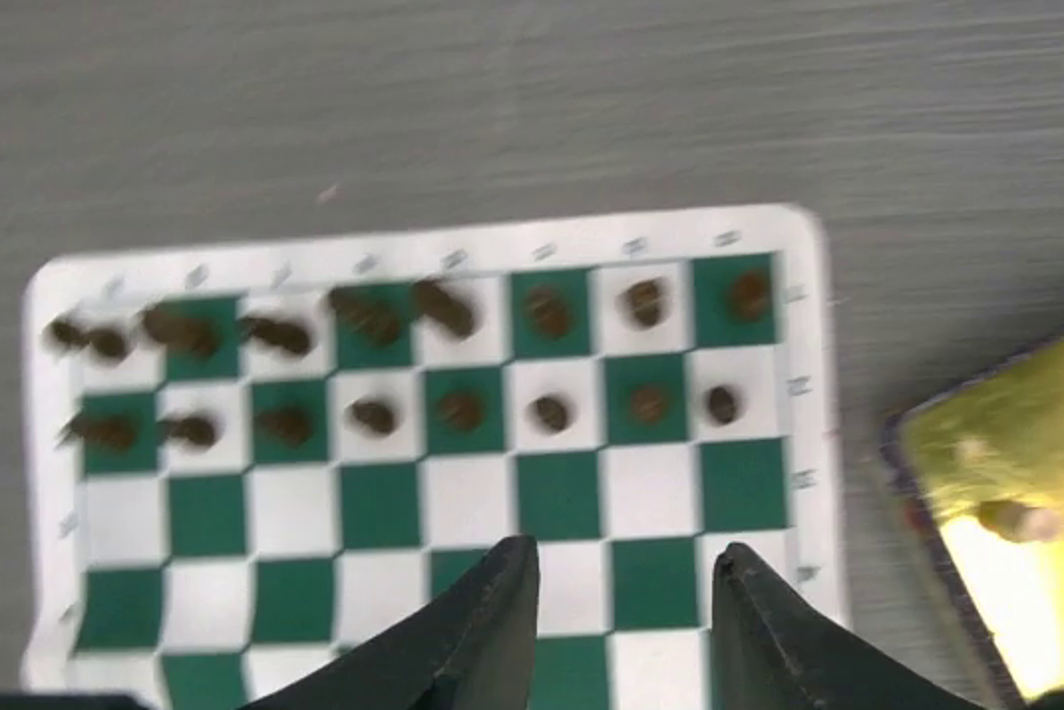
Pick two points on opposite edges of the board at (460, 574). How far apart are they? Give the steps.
Real size ≈ 33.5 cm
Endpoints: (36, 592), (841, 558)
Size in pixels = √((841 - 36)² + (592 - 558)²) = 806 px
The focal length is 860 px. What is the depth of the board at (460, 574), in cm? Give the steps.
Distance from the camera = focal length · real size / size in pixels = 860 · 33.5 / 806 = 35.7 cm
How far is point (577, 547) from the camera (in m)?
0.35
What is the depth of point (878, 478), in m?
0.34
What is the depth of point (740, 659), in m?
0.11
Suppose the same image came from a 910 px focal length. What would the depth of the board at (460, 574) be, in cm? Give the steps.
Distance from the camera = focal length · real size / size in pixels = 910 · 33.5 / 806 = 37.8 cm
